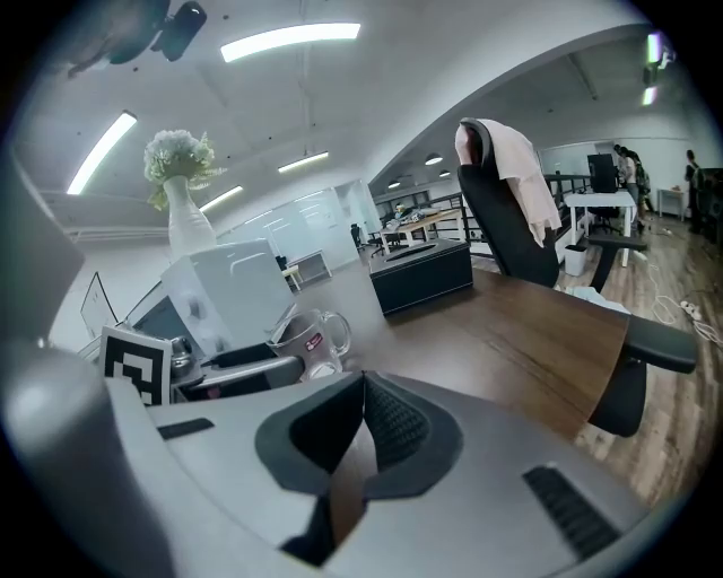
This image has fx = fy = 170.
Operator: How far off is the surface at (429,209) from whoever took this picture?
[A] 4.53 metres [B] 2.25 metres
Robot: [B] 2.25 metres
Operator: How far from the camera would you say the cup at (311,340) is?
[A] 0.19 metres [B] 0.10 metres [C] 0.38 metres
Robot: [A] 0.19 metres
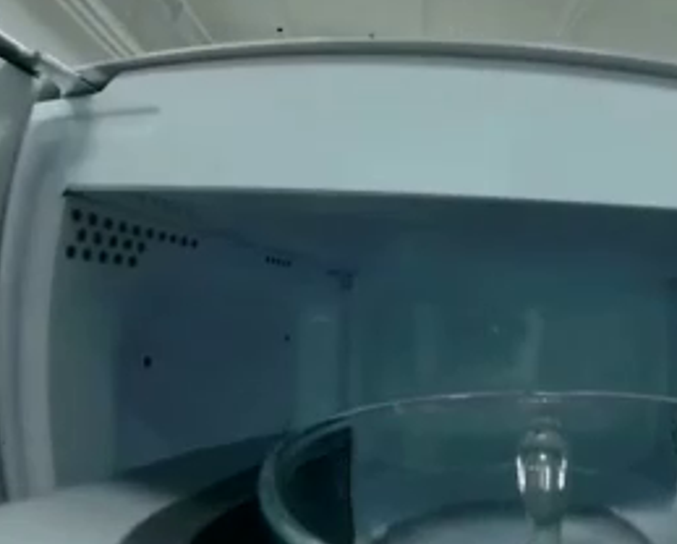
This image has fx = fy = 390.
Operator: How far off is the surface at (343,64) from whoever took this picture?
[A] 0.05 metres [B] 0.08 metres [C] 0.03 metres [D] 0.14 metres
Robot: [B] 0.08 metres
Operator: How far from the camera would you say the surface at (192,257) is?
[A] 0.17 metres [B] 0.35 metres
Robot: [A] 0.17 metres
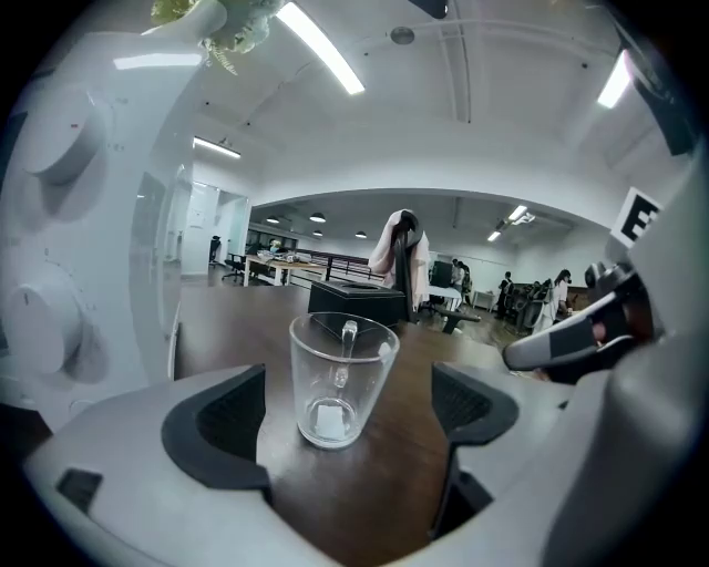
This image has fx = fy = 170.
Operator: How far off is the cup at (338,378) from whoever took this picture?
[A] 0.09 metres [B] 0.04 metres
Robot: [A] 0.09 metres
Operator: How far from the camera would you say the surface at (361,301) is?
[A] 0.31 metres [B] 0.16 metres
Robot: [A] 0.31 metres
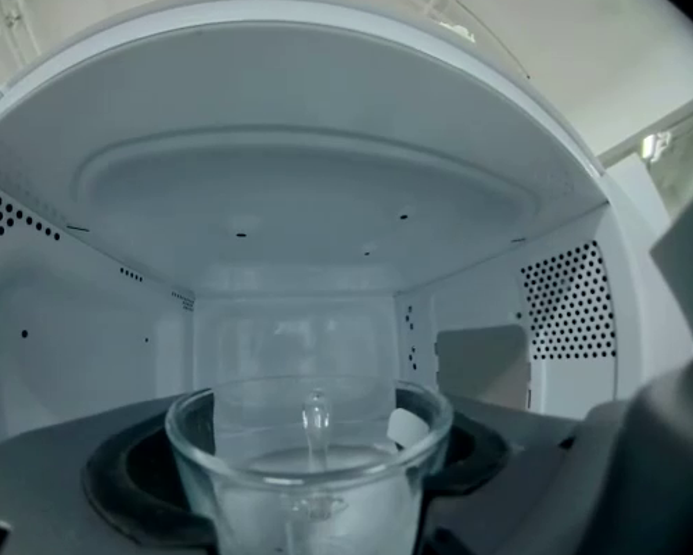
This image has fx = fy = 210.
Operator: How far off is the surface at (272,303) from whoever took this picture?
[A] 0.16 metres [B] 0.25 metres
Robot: [B] 0.25 metres
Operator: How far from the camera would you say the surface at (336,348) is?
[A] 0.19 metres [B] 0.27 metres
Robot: [B] 0.27 metres
